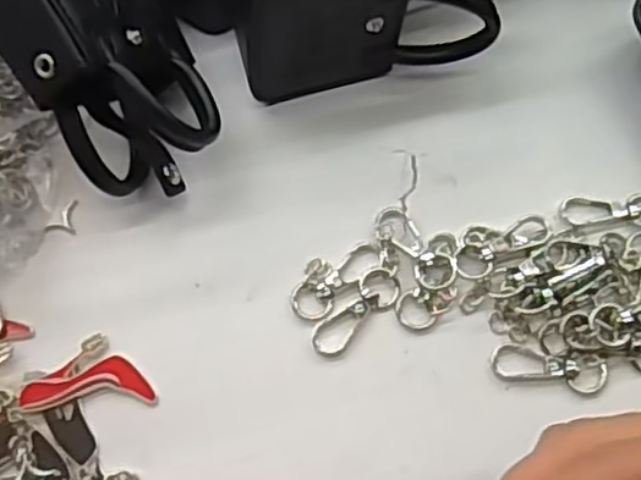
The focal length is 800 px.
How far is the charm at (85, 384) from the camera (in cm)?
28.8
